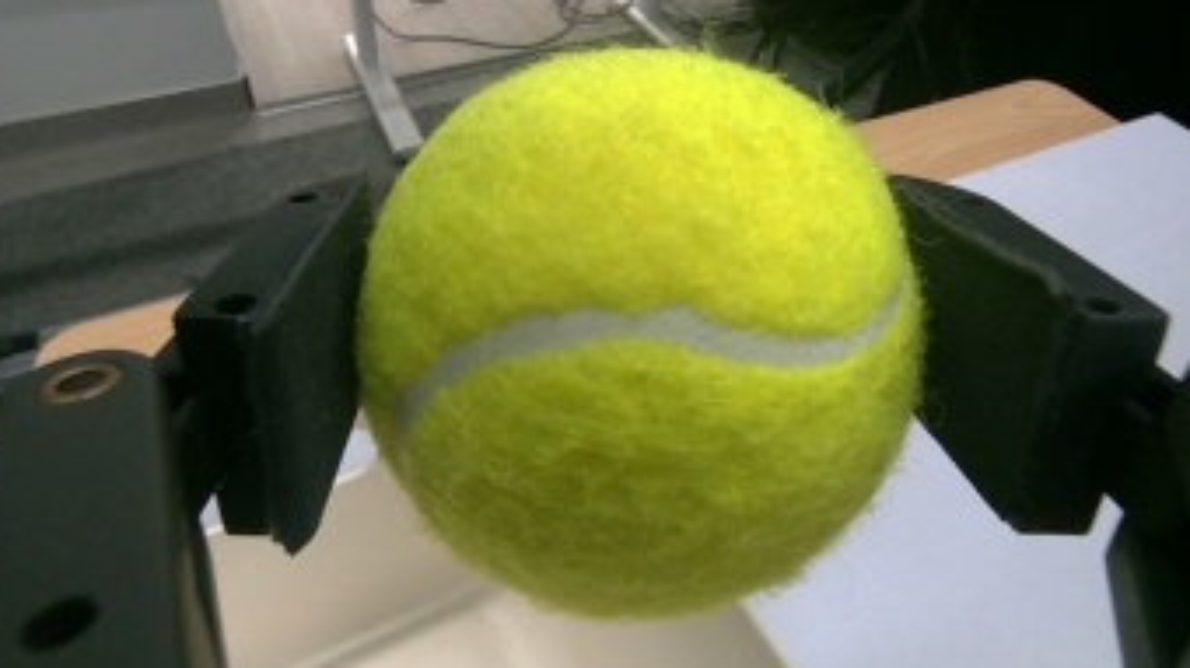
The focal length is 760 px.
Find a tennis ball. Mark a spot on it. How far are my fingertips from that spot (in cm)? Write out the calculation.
Where the fingertips would meet: at (610, 261), depth ~ 10.8 cm
Tennis ball: at (642, 330), depth ~ 7.3 cm
Forward = object depth - fingertip depth = 7.3 - 10.8 = -3.5 cm
Right of the fingertips ~ 0.2 cm
Down from the fingertips ~ 0.8 cm
Straight-line distance = sqrt(forward**2 + right**2 + down**2) = sqrt((-3.5)**2 + 0.2**2 + 0.8**2) = 3.6 cm
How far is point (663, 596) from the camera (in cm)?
8.2
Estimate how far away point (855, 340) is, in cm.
7.8
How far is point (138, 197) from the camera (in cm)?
145.6
